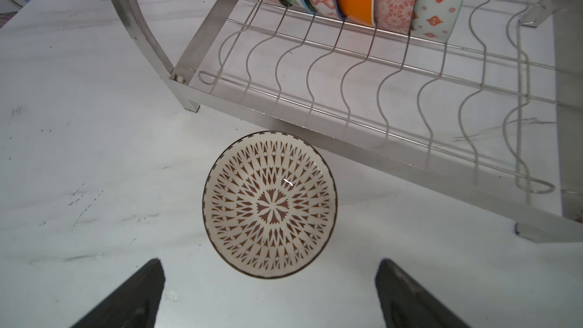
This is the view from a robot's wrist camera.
forward TCP travel left to the brown-patterned bowl near (x=270, y=190) - 5 inches.
remaining fingertip advance to the dish rack near (x=444, y=129) - 7 inches.
lateral correction for the dish rack near (x=444, y=129) - Right.
